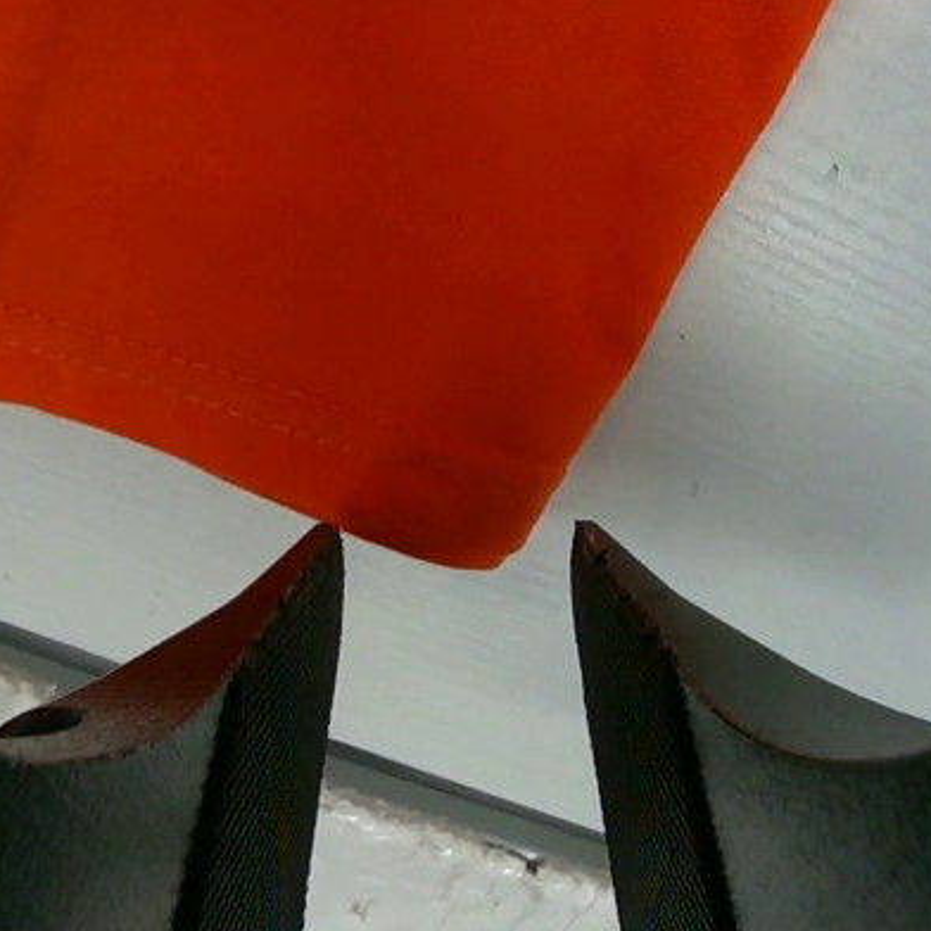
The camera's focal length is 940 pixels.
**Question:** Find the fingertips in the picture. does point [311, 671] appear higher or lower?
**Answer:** Point [311, 671] is lower in the picture.

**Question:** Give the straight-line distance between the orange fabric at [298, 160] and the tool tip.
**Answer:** Distance is 6.3 cm.

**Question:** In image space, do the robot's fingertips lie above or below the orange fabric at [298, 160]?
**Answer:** The robot's fingertips appear below the orange fabric at [298, 160] in the photo.

